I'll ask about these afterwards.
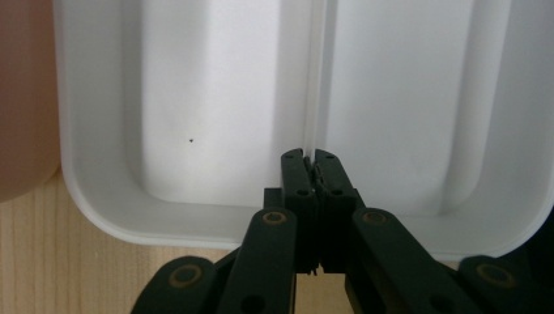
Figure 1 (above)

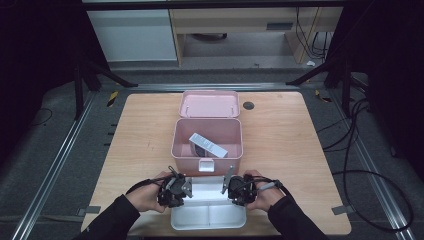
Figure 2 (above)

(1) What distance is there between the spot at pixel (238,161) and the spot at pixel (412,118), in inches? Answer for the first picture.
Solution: 2.8 inches
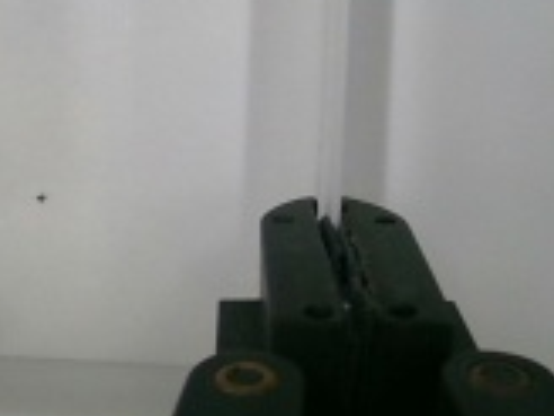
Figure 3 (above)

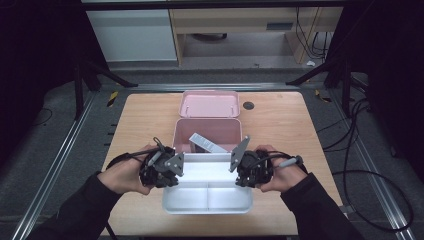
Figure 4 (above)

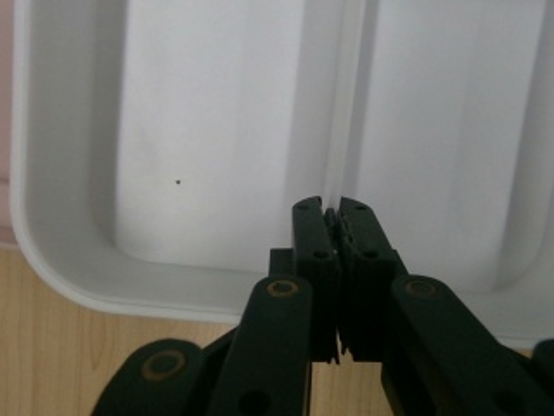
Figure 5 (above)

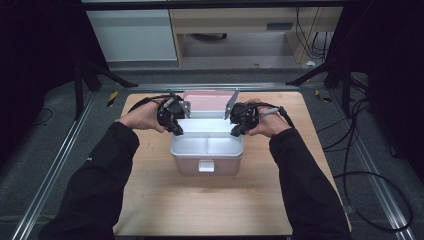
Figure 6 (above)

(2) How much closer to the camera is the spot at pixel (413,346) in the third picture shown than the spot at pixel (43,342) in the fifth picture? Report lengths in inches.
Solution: 7.5 inches
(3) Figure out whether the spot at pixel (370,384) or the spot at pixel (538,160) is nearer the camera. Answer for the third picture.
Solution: the spot at pixel (370,384)
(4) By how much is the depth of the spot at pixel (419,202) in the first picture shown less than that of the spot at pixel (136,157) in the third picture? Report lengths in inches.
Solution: 2.6 inches
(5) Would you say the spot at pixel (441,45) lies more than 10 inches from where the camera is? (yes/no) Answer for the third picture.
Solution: no
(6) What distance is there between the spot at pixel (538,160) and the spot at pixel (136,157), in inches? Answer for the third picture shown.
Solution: 3.9 inches
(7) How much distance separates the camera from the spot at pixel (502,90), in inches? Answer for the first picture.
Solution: 4.3 inches
